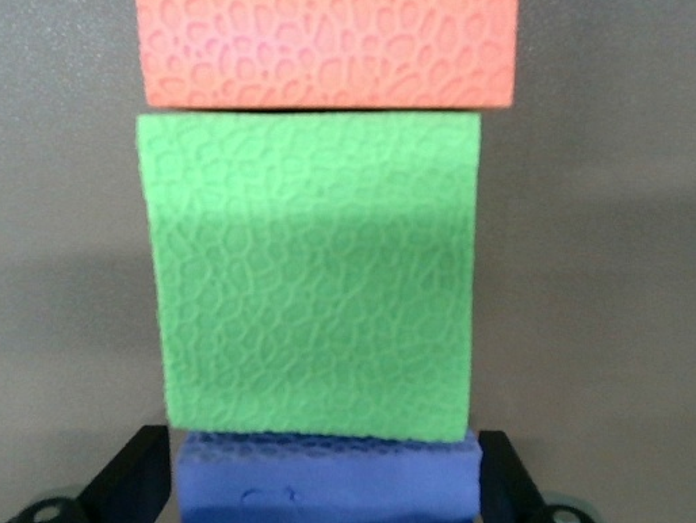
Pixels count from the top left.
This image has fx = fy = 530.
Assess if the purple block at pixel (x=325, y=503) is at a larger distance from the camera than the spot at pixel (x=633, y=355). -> Nope
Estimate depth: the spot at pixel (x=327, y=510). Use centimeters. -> 10.7 centimeters
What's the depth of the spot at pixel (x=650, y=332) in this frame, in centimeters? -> 14.9 centimeters
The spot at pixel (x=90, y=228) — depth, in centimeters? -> 15.5 centimeters
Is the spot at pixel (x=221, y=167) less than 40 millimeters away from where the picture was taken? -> Nope
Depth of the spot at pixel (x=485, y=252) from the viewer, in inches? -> 5.8 inches
